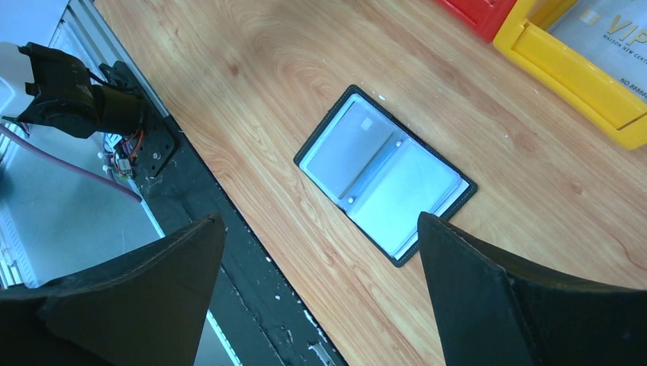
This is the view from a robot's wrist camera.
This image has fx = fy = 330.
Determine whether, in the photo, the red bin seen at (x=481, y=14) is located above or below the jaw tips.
above

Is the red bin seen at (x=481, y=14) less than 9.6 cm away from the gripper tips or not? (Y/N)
N

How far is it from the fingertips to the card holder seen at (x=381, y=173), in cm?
~17.6 cm

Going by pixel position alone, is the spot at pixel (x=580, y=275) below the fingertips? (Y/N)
Y

